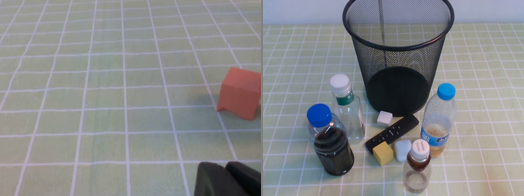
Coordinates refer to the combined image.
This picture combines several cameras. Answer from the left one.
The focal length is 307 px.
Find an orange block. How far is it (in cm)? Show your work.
Position in the image: (241, 92)
Opposite edges: (234, 113), (247, 70)
Apparent size = √((247 − 234)² + (113 − 70)²) = 45 px
Actual size ≈ 4.7 cm
Distance = focal length × actual size ÷ apparent size = 307 × 4.7 ÷ 45 = 32.1 cm
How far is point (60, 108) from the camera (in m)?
0.365
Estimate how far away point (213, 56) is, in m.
0.422
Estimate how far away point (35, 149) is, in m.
0.318
